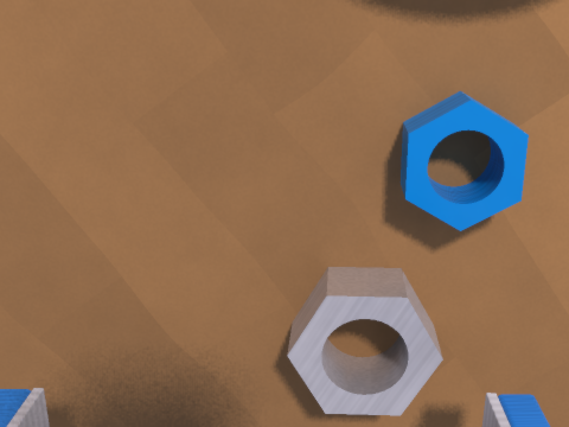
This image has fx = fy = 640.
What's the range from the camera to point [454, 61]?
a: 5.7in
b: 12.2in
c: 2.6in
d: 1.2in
a

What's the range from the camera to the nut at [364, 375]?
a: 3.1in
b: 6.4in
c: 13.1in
b

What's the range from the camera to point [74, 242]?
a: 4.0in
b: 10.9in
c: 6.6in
c

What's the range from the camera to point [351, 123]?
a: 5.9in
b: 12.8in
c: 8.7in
a

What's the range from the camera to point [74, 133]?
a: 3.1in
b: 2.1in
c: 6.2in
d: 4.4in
c

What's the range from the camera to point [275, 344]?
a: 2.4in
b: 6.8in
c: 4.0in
b

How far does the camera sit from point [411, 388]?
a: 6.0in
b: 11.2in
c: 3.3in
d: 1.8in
a

